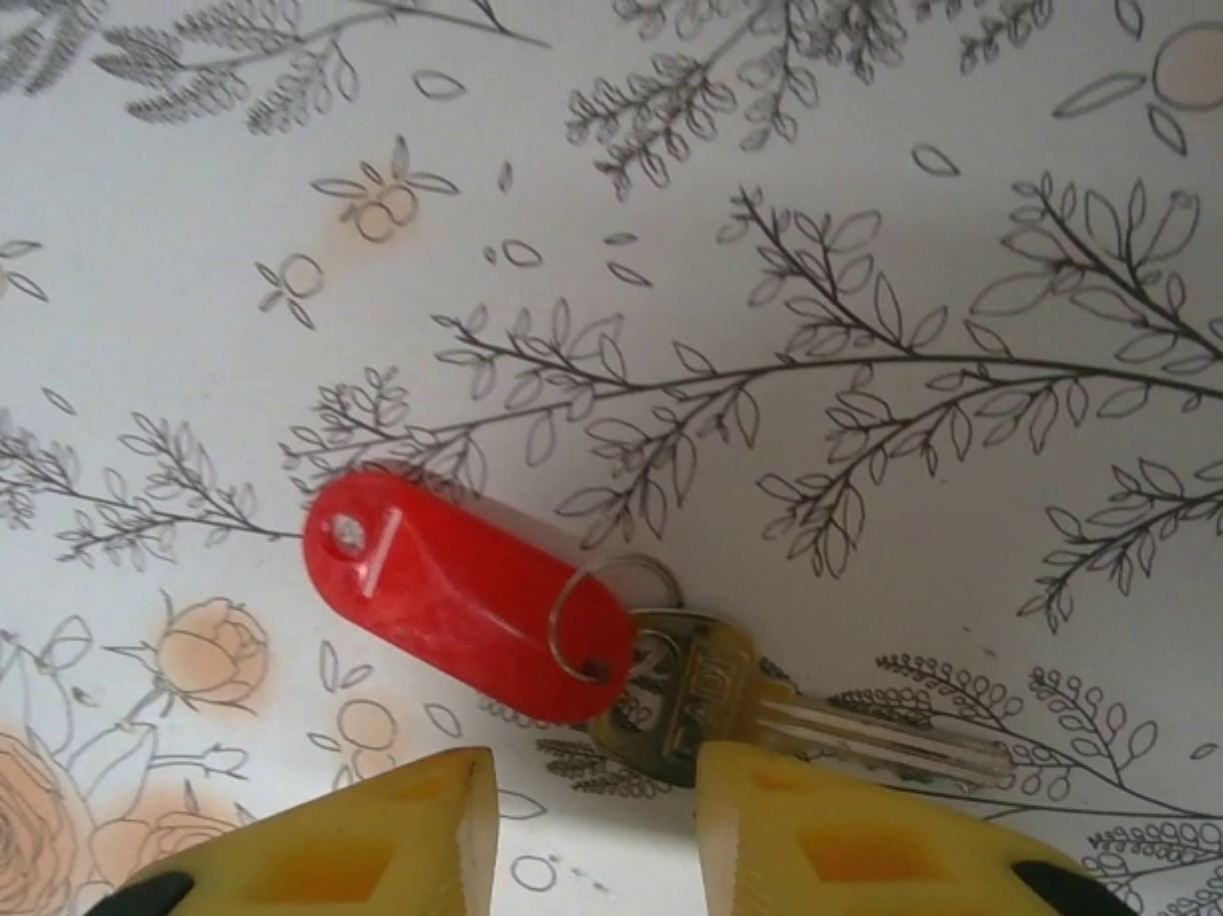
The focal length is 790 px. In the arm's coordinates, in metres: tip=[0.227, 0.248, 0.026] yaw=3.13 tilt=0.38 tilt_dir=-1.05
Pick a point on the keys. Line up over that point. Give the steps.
Keys: pixel (464, 591)
Where the gripper would land: (615, 731)
Offset right in the picture: about -0.019 m
Offset up in the picture: about 0.021 m
Picture right, in the arm's axes = (cos(yaw), sin(yaw)) = (cos(3.13), sin(3.13)) = (-1.000, 0.012)
Picture up, in the arm's axes = (-sin(yaw), cos(yaw)) = (-0.012, -1.000)
Move = offset right * picture right + offset up * picture up = -0.019 * (-1.000, 0.012) + 0.021 * (-0.012, -1.000) = (0.019, -0.021) m
New position = tip + move = (0.227, 0.248) + (0.019, -0.021) = (0.246, 0.227) m
Length of the move = sqrt(0.019^2 + (-0.021)^2) = 0.028 m
Lined up to begin with (within 0.02 m)? 0.028 >= 0.02, so no
